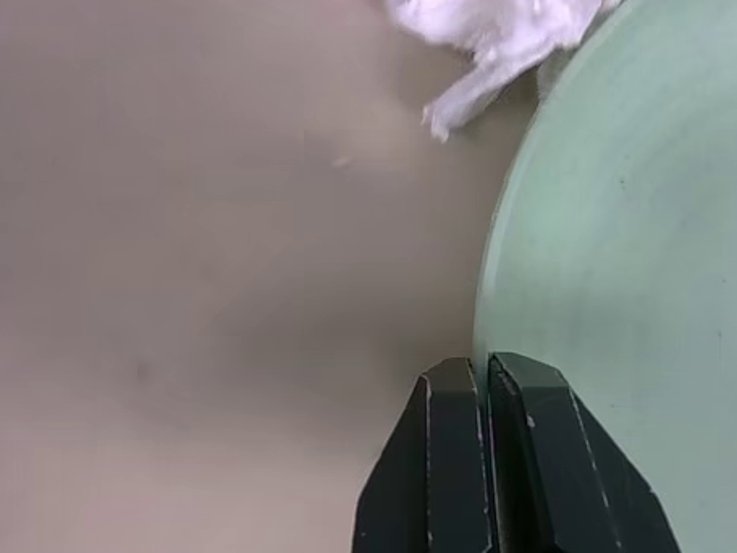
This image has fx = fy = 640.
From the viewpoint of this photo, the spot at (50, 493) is 11.0 cm away.
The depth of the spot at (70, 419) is 11.2 cm.
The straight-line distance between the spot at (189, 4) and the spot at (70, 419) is 7.9 cm.
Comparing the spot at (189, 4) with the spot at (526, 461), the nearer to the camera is the spot at (526, 461).
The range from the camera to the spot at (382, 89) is 12.6 cm.
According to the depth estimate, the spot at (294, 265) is 12.0 cm from the camera.
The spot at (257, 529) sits 11.3 cm from the camera.
